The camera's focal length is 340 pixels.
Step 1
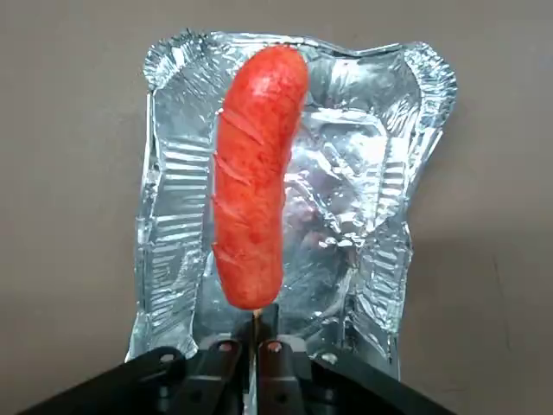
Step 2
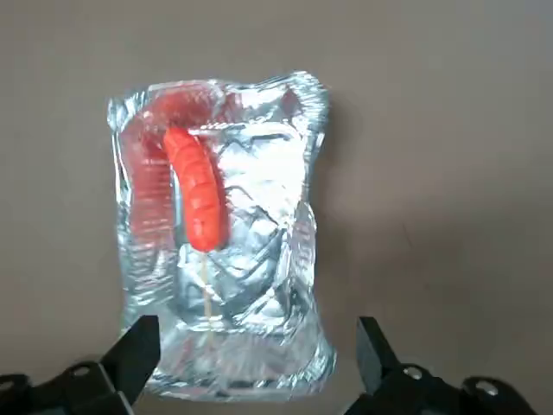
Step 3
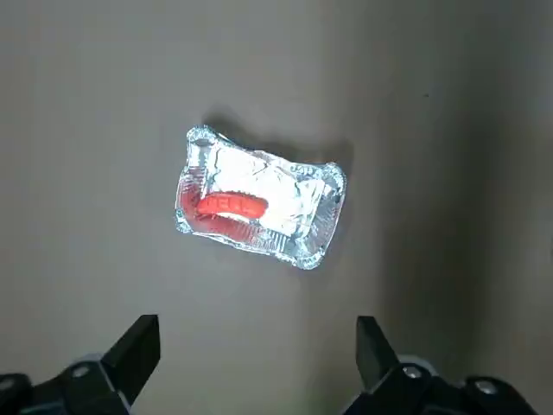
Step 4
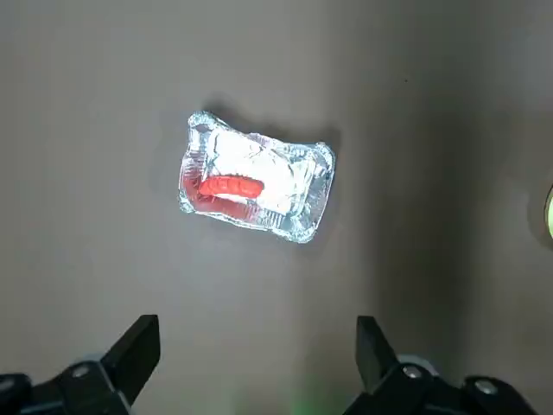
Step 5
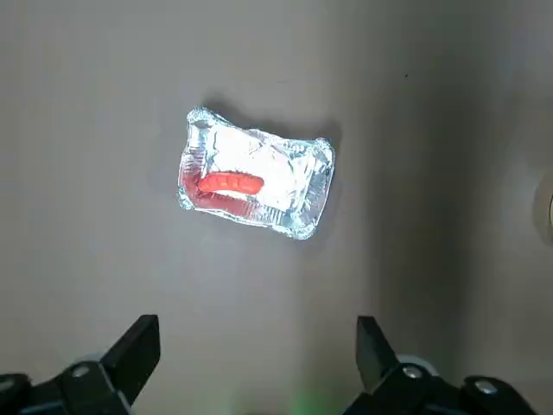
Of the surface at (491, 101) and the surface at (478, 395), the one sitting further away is the surface at (491, 101).
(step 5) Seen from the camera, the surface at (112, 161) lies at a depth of 547 mm.
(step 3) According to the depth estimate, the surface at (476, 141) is 471 mm from the camera.
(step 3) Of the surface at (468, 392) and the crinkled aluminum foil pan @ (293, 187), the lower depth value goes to the surface at (468, 392).
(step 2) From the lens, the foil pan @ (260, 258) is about 266 mm away.
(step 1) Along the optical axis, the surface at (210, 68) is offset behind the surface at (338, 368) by 87 mm.
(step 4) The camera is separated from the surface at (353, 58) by 499 mm.
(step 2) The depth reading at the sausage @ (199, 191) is 263 mm.
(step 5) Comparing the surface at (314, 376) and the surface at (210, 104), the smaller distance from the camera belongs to the surface at (210, 104).
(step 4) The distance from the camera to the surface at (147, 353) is 129 mm.
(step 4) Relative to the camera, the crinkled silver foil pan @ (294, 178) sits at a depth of 523 mm.
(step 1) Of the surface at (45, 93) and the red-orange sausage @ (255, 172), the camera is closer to the red-orange sausage @ (255, 172).
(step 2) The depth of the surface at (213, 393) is 240 mm.
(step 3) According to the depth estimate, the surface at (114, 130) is 493 mm from the camera.
